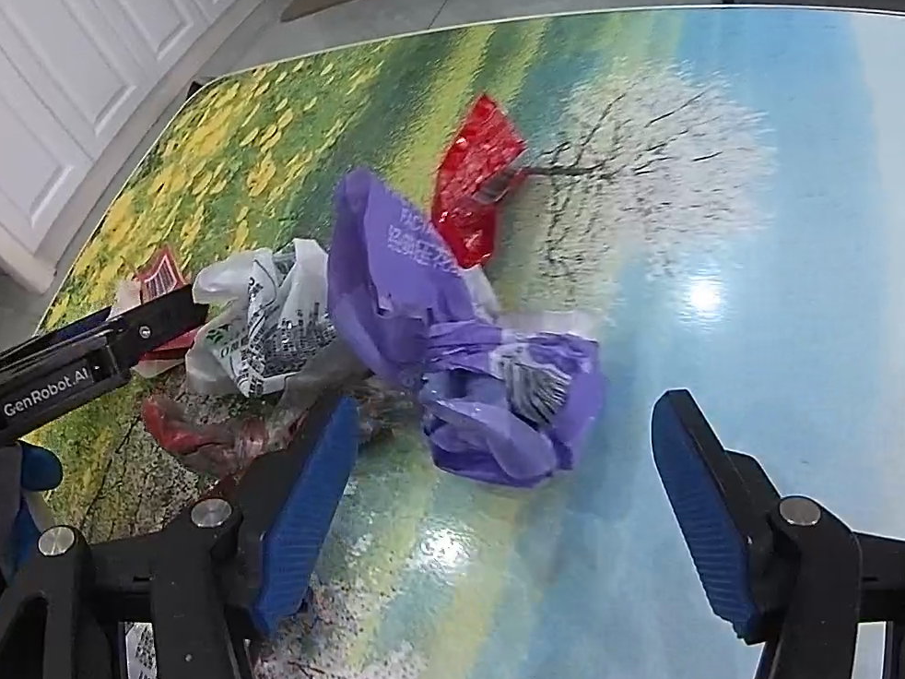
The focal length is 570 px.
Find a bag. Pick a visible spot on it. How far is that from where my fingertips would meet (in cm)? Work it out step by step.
Where the fingertips would meet: at (509, 413), depth ≈ 12.9 cm
Bag: at (511, 402), depth ≈ 13.3 cm
Ahead = object depth - fingertip depth = 13.3 - 12.9 = 0.4 cm
Right of the fingertips ≈ 0.0 cm
Down from the fingertips ≈ -0.2 cm
Straight-line distance = sqrt(ahead^2 + right^2 + down^2) = sqrt(0.4^2 + 0.0^2 + (-0.2)^2) = 0.4 cm
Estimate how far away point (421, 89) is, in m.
0.305
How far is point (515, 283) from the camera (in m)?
0.206
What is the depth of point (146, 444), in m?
0.214
